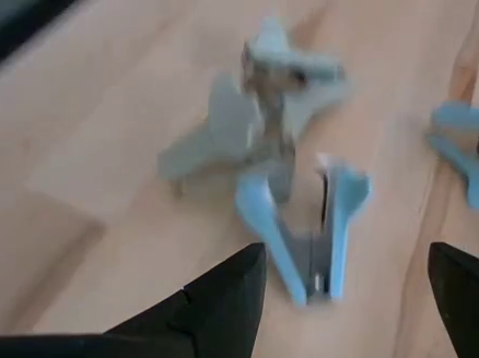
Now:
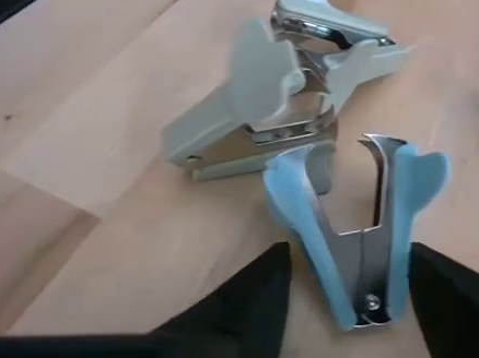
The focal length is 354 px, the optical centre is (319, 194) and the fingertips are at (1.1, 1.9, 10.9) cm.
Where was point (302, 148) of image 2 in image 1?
[265, 172]
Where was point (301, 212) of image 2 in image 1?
[264, 220]
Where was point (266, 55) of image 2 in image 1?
[236, 105]
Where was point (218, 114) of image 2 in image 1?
[202, 146]
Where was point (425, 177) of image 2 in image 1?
[355, 194]
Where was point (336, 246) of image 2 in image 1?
[292, 244]
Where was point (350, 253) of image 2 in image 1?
[303, 249]
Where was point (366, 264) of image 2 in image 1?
[314, 257]
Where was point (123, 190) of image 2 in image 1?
[126, 203]
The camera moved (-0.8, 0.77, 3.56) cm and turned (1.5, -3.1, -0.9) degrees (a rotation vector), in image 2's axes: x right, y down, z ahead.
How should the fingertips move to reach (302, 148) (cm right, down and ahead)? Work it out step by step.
In image 1: (265, 172)
Lens distortion: small
Without the rotation = (265, 172) rotated by (-1.5, 3.1, 0.9) degrees = (285, 181)
Disparity in y = 181 - 148 = 33 px
Pixels from centre = 181 - 194 = -13 px
Depth = (focal length * move down - pixels from centre * move ahead) / disparity = (354 * 0.77 - (-13) * 3.56) / 33 = (272.58 - (-46.28)) / 33 = 318.86 / 33 = 9.7 cm
Right of the camera = (x - centre x) * depth / focal length = (302 - 319) * 9.7 / 354 = -0.5 cm
Down from the camera = (y - centre y) * depth / focal length = (148 - 194) * 9.7 / 354 = -1.3 cm
From the fingertips = (right, down, depth) - fingertips = (-0.5, -1.3, 9.7) - (1.1, 1.9, 10.9) = (-1.6, -3.2, -1.2) cm
If I closed now, would that point be between the fingertips? no
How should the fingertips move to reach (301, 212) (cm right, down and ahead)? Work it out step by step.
In image 1: (264, 220)
Lens distortion: small
Without the rotation = (264, 220) rotated by (-1.5, 3.1, 0.9) degrees = (283, 228)
Disparity in x = 283 - 301 = -18 px
Pixels from centre = 283 - 319 = -36 px
Depth = (focal length * move right - pixels from centre * move ahead) / disparity = (354 * (-0.8) - (-36) * 3.56) / (-18) = (-283.2 - (-128.16)) / (-18) = -155.04 / (-18) = 8.6 cm
Right of the camera = (x - centre x) * depth / focal length = (301 - 319) * 8.6 / 354 = -0.4 cm
Down from the camera = (y - centre y) * depth / focal length = (212 - 194) * 8.6 / 354 = 0.4 cm
From the fingertips = (right, down, depth) - fingertips = (-0.4, 0.4, 8.6) - (1.1, 1.9, 10.9) = (-1.5, -1.5, -2.3) cm
If I closed now, would that point be between the fingertips? no
